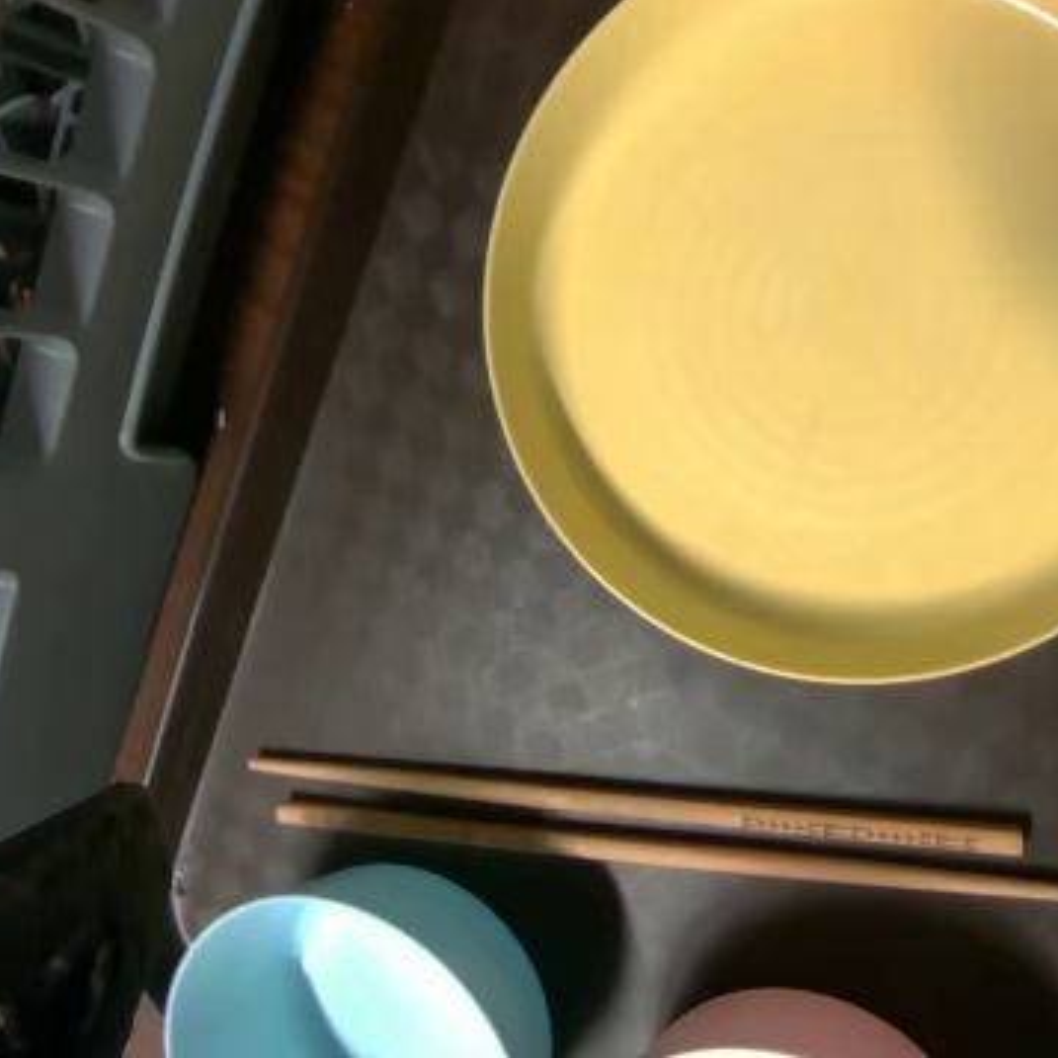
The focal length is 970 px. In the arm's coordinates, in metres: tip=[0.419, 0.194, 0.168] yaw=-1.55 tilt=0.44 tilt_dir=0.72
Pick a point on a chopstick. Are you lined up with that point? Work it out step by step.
Chopstick: pixel (653, 807)
Going straight down, the gripper lands at: (817, 596)
Offset right in the image ≈ -0.046 m
Offset up in the image ≈ -0.065 m
Image right, in the arm's axes = (cos(yaw), sin(yaw)) = (cos(-1.55), sin(-1.55)) = (0.021, -1.000)
Image up, in the arm's axes = (-sin(yaw), cos(yaw)) = (1.000, 0.021)
Move = offset right × image right + offset up × image up = -0.046 × (0.021, -1.000) + (-0.065) × (1.000, 0.021) = (-0.066, 0.045) m
Target = tip + move = (0.419, 0.194) + (-0.066, 0.045) = (0.353, 0.239) m
Length of the move = √((-0.066)² + 0.045²) = 0.080 m
Lined up (within 0.02 m)? 0.080 ≥ 0.02, so no
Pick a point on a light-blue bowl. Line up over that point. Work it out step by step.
Light-blue bowl: pixel (371, 967)
Going straight down, the gripper lands at: (817, 596)
Offset right in the image ≈ -0.143 m
Offset up in the image ≈ -0.134 m
Image right, in the arm's axes = (cos(yaw), sin(yaw)) = (cos(-1.55), sin(-1.55)) = (0.021, -1.000)
Image up, in the arm's axes = (-sin(yaw), cos(yaw)) = (1.000, 0.021)
Move = offset right × image right + offset up × image up = -0.143 × (0.021, -1.000) + (-0.134) × (1.000, 0.021) = (-0.137, 0.140) m
Target = tip + move = (0.419, 0.194) + (-0.137, 0.140) = (0.282, 0.334) m
Length of the move = √((-0.137)² + 0.140²) = 0.196 m
Lined up before the move (within 0.02 m)? 0.196 ≥ 0.02, so no
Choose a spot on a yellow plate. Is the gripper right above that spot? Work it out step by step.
Yellow plate: pixel (884, 262)
Going straight down, the gripper lands at: (817, 596)
Offset right in the image ≈ 0.014 m
Offset up in the image ≈ 0.086 m
Image right, in the arm's axes = (cos(yaw), sin(yaw)) = (cos(-1.55), sin(-1.55)) = (0.021, -1.000)
Image up, in the arm's axes = (-sin(yaw), cos(yaw)) = (1.000, 0.021)
Move = offset right × image right + offset up × image up = 0.014 × (0.021, -1.000) + 0.086 × (1.000, 0.021) = (0.086, -0.012) m
Target = tip + move = (0.419, 0.194) + (0.086, -0.012) = (0.505, 0.182) m
Length of the move = √(0.086² + (-0.012)²) = 0.087 m
Lined up (within 0.02 m)? 0.087 ≥ 0.02, so no
